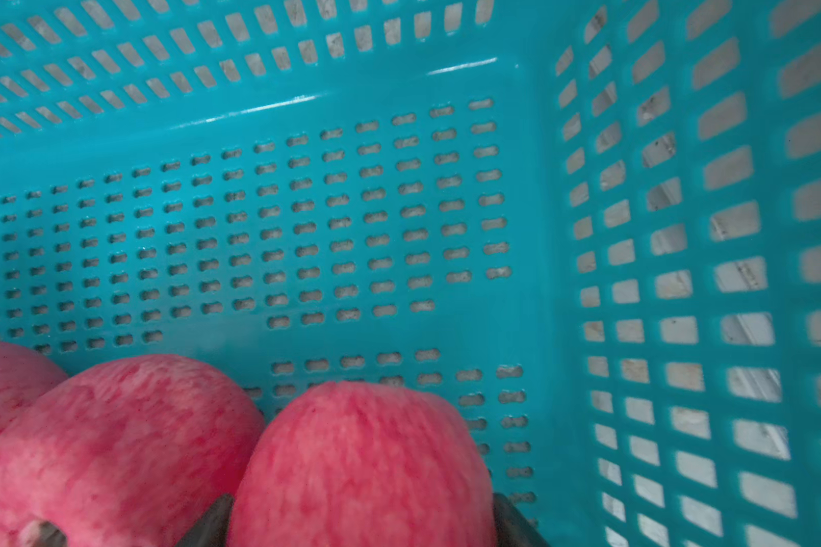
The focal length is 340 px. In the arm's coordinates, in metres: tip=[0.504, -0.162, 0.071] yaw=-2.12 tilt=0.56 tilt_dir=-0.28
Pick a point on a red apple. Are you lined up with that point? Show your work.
Red apple: at (360, 518)
Spot straight below the gripper: (361, 503)
Offset right in the image ≈ 0.005 m
Offset up in the image ≈ 0.010 m (measured in the arm's xy plane; from this camera angle, the point appears below the landing spot)
Image right, in the arm's axes = (cos(yaw), sin(yaw)) = (cos(-2.12), sin(-2.12)) = (-0.522, -0.853)
Image up, in the arm's axes = (-sin(yaw), cos(yaw)) = (0.853, -0.522)
Move = offset right × image right + offset up × image up = 0.005 × (-0.522, -0.853) + 0.010 × (0.853, -0.522) = (0.006, -0.009) m
Target = tip + move = (0.504, -0.162) + (0.006, -0.009) = (0.510, -0.171) m
Distance to move = √(0.006² + (-0.009)²) = 0.011 m
Lined up (within 0.02 m)? 0.011 < 0.02, so yes
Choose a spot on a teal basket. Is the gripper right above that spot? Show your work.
Teal basket: at (520, 202)
Spot straight below the gripper: (361, 503)
Offset right in the image ≈ 0.057 m
Offset up in the image ≈ 0.093 m
Image right, in the arm's axes = (cos(yaw), sin(yaw)) = (cos(-2.12), sin(-2.12)) = (-0.522, -0.853)
Image up, in the arm's axes = (-sin(yaw), cos(yaw)) = (0.853, -0.522)
Move = offset right × image right + offset up × image up = 0.057 × (-0.522, -0.853) + 0.093 × (0.853, -0.522) = (0.050, -0.097) m
Target = tip + move = (0.504, -0.162) + (0.050, -0.097) = (0.554, -0.259) m
Distance to move = √(0.050² + (-0.097)²) = 0.109 m
Lined up (within 0.02 m)? 0.109 ≥ 0.02, so no
